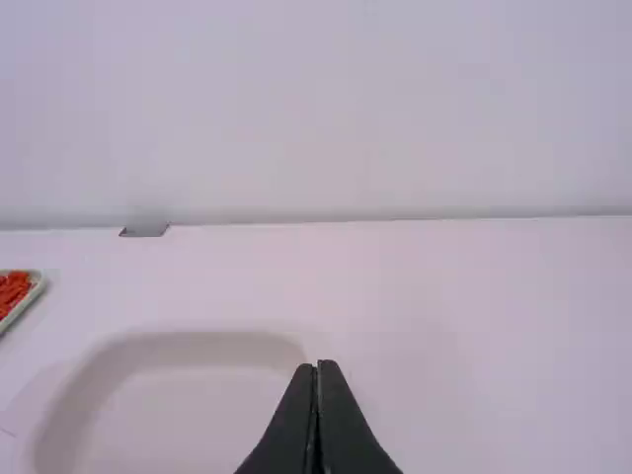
teleop check: sideways distance from claw to the white dish at 149,405? A rough figure will do.
0.14m left
Give the along-axis distance from the fingertip plane to the white dish at 149,405. A rough figure will do.
0.15m
Would the jaws have to travel up or down in the wrist-cam image to be aimed directly at the white dish at 149,405?
Down
